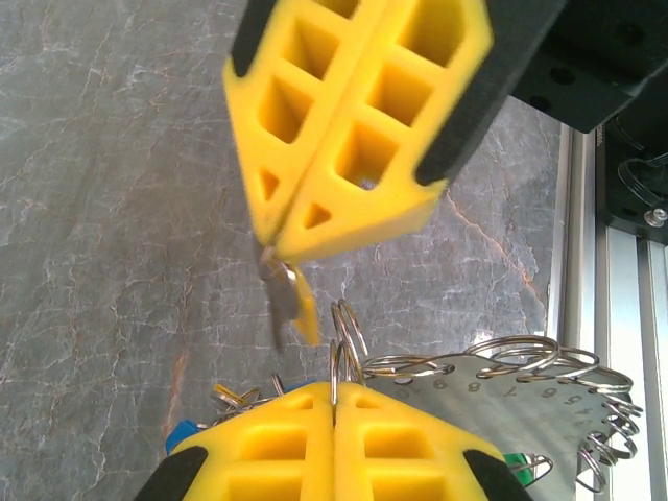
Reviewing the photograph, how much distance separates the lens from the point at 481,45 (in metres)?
0.067

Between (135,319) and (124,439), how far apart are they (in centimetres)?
6.1

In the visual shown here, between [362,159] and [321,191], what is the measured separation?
0.013m

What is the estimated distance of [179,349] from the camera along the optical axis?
0.219 m

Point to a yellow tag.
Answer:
(305, 312)

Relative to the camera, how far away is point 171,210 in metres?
0.260

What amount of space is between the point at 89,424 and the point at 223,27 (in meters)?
0.321

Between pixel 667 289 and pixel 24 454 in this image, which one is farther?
pixel 667 289

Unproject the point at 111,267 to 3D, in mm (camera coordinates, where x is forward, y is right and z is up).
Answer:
(237, -126, -9)

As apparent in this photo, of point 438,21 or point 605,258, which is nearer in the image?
point 438,21

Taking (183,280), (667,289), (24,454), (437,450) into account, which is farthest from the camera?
(667,289)

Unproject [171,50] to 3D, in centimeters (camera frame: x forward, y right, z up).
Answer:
(33.3, -12.9, 16.4)

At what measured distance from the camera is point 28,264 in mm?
232

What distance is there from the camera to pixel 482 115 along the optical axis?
0.226 ft

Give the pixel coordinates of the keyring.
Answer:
(511, 395)

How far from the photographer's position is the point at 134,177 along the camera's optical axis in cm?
26.9

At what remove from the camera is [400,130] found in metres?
0.074

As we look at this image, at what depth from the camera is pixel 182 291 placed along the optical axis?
0.769ft

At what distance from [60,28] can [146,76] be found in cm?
9.2
